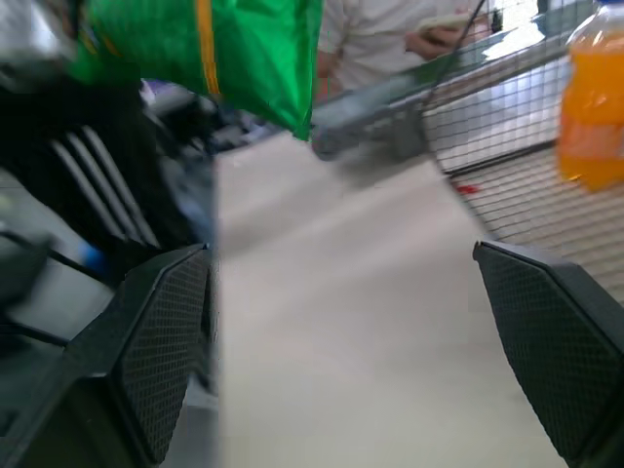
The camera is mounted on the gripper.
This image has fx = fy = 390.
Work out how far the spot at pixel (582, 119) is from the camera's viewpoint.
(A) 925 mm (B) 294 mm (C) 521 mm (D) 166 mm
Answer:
(B)
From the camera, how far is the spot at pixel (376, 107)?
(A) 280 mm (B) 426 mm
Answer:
(B)
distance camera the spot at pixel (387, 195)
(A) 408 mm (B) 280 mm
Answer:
(A)
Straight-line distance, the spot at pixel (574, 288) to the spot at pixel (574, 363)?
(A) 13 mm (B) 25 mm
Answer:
(A)
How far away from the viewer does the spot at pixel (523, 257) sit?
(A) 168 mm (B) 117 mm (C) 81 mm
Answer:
(C)
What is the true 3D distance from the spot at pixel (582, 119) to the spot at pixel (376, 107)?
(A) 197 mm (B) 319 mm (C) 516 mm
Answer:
(A)
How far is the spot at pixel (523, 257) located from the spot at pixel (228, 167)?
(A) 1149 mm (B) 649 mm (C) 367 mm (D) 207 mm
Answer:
(B)
